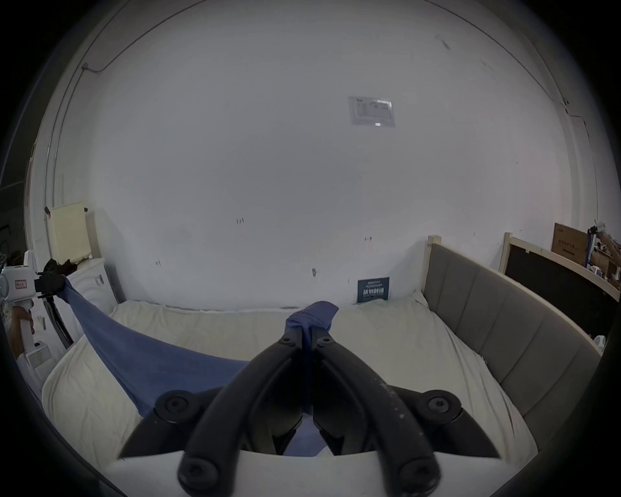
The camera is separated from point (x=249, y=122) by 28 in.
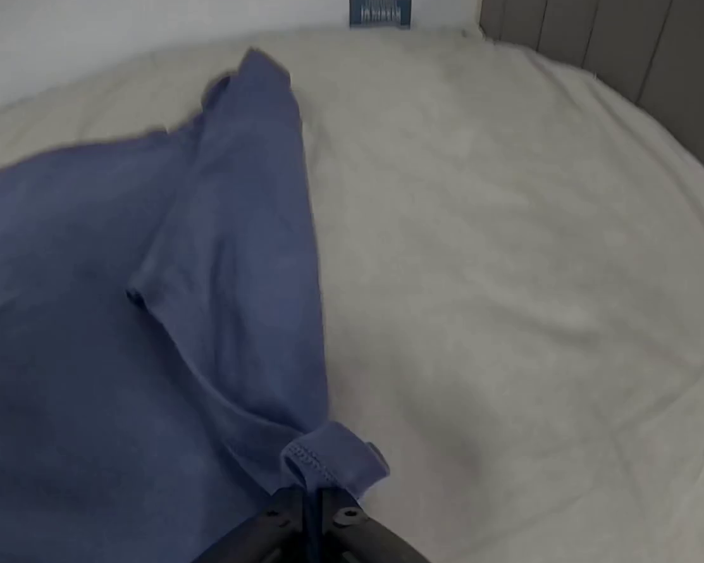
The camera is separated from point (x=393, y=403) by 6 in.
